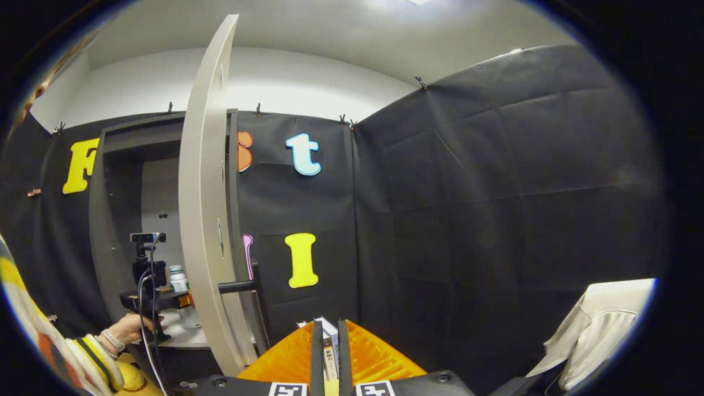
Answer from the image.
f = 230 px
distance from camera to the surface at (266,146)? (Unit: centimetres) Tell me briefly.
About 112.1 cm from the camera.

Determine whether the surface at (409,169) is positioned at a distance of less than 74 cm from the camera.
nope

What's the z-distance of the surface at (518,166) from the camera? (Unit: centimetres) Tell me briefly.
About 61.5 cm from the camera.

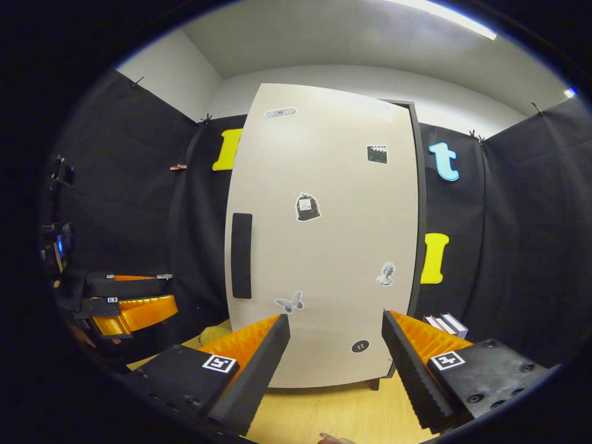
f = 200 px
distance from camera to the surface at (479,152)? (Unit: centimetres) Tell me briefly.
About 78.8 cm from the camera.

Determine whether the surface at (197,119) is positioned at a distance of less than 85 cm from the camera.
nope

What's the z-distance of the surface at (262,217) from the camera? (Unit: centimetres) Tell me briefly.
About 35.9 cm from the camera.

